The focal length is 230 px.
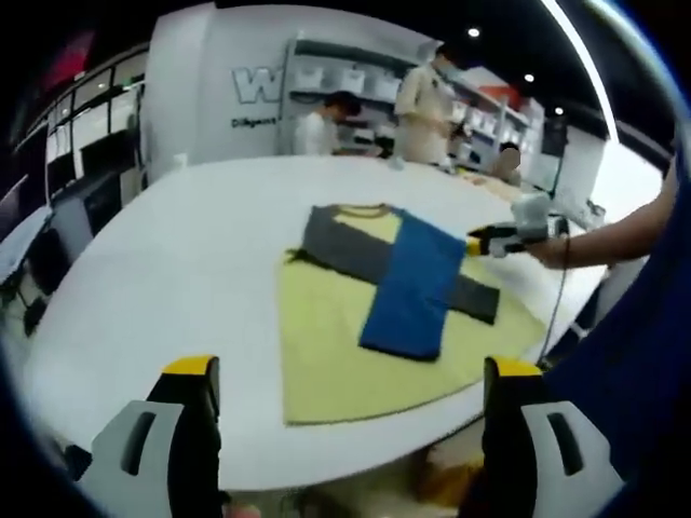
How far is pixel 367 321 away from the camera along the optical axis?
25.5cm

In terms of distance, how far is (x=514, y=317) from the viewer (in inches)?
10.96

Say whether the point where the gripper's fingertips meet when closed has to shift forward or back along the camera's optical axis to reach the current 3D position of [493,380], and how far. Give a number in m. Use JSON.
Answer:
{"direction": "back", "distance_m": 0.047}

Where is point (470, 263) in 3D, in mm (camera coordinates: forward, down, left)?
(386, 9, -220)

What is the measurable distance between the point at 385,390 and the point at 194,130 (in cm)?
270.8

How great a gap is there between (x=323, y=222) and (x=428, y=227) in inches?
8.67

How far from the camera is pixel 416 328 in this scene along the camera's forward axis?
9.80 inches

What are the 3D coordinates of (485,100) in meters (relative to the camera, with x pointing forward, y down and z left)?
(2.351, -2.336, -1.978)

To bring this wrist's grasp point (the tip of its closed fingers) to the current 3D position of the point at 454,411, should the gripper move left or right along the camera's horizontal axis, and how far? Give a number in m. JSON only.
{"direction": "right", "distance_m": 0.102}

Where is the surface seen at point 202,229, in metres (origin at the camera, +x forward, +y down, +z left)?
(0.388, -0.060, 0.298)

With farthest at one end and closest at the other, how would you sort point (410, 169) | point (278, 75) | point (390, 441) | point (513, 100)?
1. point (513, 100)
2. point (278, 75)
3. point (410, 169)
4. point (390, 441)

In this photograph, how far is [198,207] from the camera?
0.468 meters

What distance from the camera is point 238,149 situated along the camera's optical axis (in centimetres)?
222.3

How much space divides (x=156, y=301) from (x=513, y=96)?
5.647m

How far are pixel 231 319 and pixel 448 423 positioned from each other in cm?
25.5

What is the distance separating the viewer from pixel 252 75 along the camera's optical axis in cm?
176.9

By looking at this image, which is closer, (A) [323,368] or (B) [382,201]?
(A) [323,368]

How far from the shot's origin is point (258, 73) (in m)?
1.794

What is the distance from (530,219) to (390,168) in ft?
2.659

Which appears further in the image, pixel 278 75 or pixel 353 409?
pixel 278 75

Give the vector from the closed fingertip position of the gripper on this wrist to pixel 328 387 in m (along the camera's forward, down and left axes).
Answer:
(0.061, 0.067, 0.018)

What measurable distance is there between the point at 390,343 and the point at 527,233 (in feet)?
0.975

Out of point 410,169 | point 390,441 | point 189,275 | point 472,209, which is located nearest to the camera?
point 390,441

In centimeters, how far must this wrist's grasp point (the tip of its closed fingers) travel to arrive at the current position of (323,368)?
9.7

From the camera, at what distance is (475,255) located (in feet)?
1.316

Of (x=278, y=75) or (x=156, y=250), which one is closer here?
(x=156, y=250)

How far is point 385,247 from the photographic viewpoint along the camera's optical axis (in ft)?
1.285
